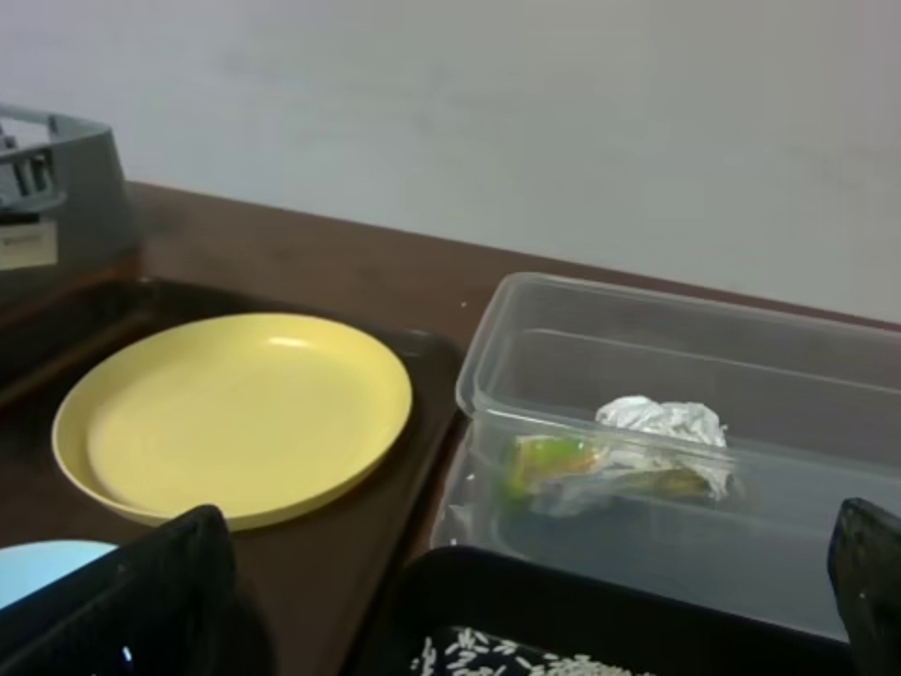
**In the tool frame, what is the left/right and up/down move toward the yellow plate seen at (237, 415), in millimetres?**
Left: 167 mm; down: 121 mm.

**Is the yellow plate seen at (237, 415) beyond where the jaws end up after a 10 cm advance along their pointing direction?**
Yes.

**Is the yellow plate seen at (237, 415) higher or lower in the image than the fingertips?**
Higher.

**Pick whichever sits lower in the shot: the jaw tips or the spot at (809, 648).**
The spot at (809, 648).

